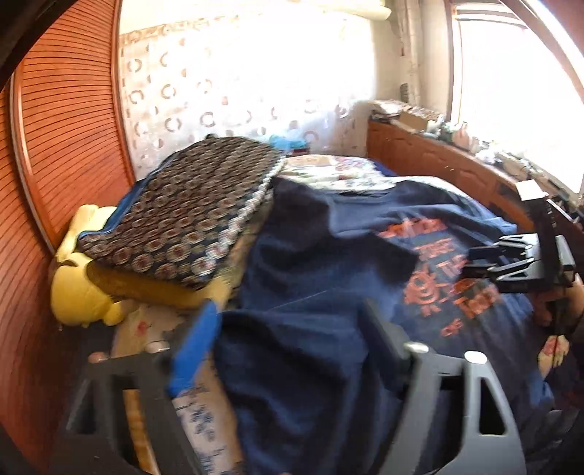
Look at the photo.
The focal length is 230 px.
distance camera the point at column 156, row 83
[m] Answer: 1.33
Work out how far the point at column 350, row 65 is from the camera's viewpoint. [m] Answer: 1.58
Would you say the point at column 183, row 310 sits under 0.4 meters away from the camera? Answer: Yes
